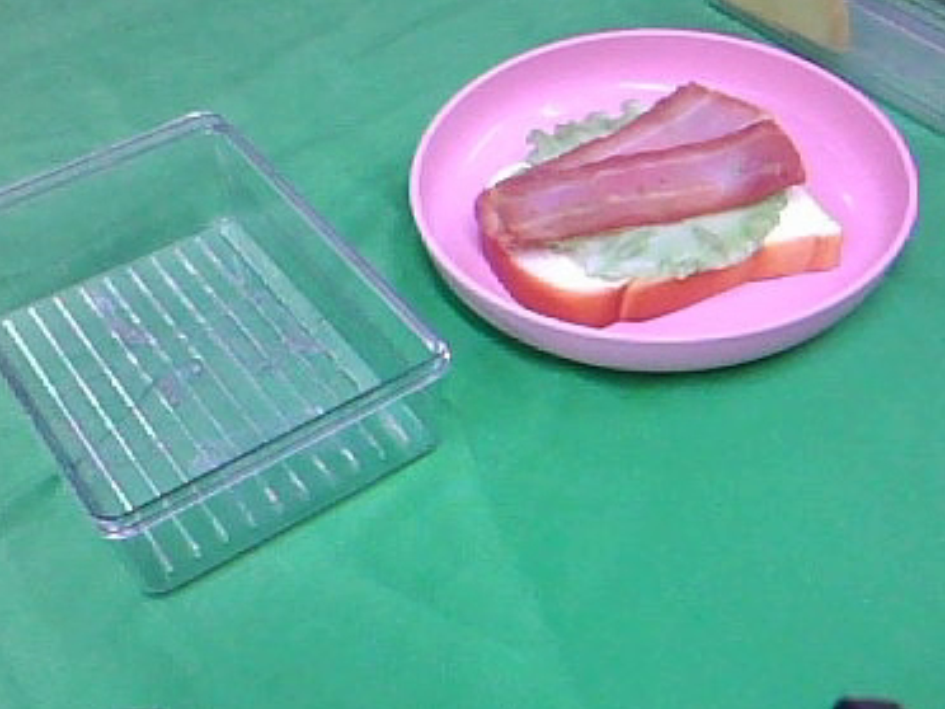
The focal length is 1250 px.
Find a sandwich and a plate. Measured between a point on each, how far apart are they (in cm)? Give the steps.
Sandwich: at (636, 214), depth ≈ 51.1 cm
Plate: at (857, 153), depth ≈ 54.9 cm
Difference across the image ≈ 10.6 cm
Depth difference = 54.9 - 51.1 = 3.8 cm
Straight-line distance = sqrt(difference across the image^2 + depth difference^2) = sqrt(10.6^2 + 3.8^2) = 11.3 cm
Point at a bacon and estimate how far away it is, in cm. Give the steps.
Position in the image: (544, 204)
Edge pixels: (477, 220), (795, 153)
Size in pixels = sqrt((795 - 477)^2 + (220 - 153)^2) = 325 px
Physical size ≈ 13.6 cm
Distance from the camera = focal length * physical size / size in pixels = 1250 * 13.6 / 325 = 52.3 cm
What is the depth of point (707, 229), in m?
0.507
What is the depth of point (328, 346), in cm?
51.0
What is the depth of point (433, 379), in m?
0.436
